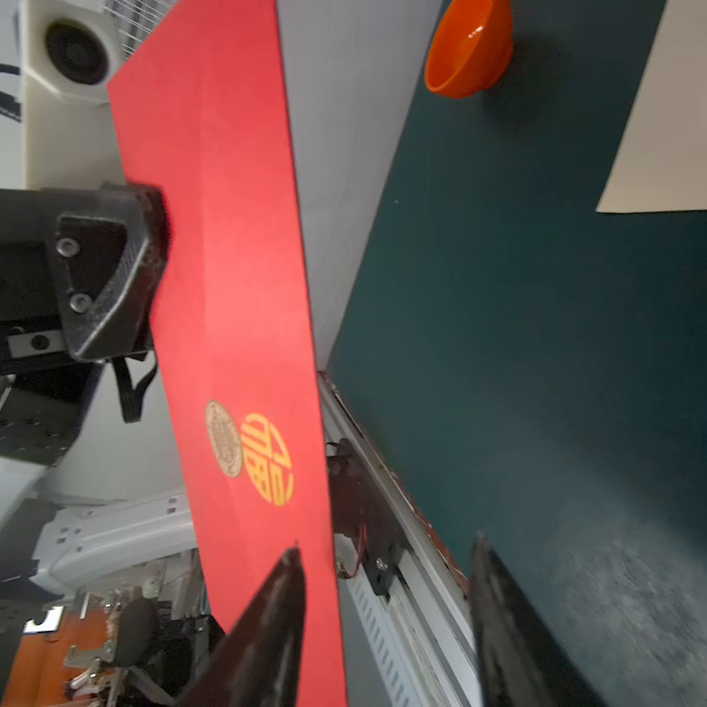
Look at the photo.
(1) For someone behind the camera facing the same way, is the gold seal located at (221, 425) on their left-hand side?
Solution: yes
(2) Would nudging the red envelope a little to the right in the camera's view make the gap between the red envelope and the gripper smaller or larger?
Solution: smaller
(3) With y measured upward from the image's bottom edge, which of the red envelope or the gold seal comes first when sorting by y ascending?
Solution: the gold seal
